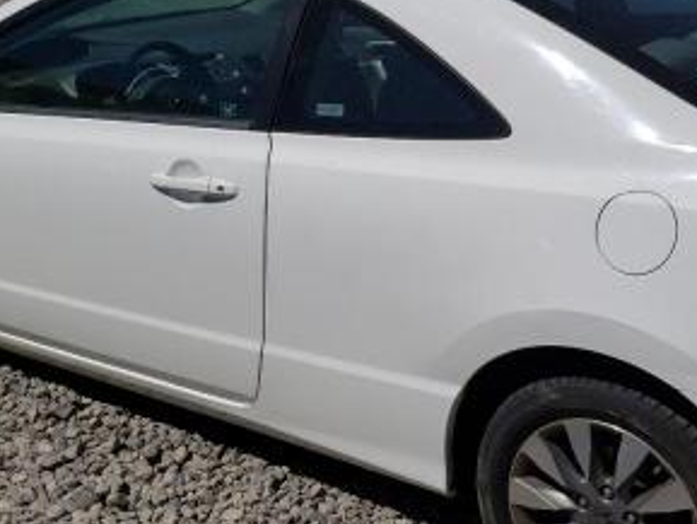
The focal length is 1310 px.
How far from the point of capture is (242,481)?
3.76 m

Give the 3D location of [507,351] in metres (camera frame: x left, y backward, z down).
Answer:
(-0.34, -2.79, 0.19)

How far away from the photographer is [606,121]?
266cm

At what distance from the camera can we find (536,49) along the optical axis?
9.22ft

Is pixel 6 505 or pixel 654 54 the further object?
pixel 6 505

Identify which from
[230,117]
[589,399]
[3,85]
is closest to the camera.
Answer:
[589,399]

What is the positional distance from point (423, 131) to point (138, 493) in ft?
4.73

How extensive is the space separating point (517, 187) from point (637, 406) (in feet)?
1.71

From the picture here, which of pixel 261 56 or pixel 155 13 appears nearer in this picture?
pixel 261 56

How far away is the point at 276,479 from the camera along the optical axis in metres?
3.76

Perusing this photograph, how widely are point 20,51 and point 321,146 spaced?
129cm

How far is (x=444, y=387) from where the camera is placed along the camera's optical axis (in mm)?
2951

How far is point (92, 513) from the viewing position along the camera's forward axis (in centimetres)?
368

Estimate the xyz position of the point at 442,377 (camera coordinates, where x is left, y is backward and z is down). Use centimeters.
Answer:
(-21, -295, 26)

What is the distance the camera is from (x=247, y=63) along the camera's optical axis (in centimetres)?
340

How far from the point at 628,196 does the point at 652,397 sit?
0.42m

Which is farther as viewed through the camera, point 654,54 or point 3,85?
point 3,85

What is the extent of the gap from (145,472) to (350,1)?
154 centimetres

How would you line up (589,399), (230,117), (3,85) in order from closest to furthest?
(589,399)
(230,117)
(3,85)

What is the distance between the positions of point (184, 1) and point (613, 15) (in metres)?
1.41

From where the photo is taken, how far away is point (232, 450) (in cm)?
393

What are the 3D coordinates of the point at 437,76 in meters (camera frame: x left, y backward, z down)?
(-0.20, -2.95, -0.42)

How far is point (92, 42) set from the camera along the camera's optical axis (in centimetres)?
394
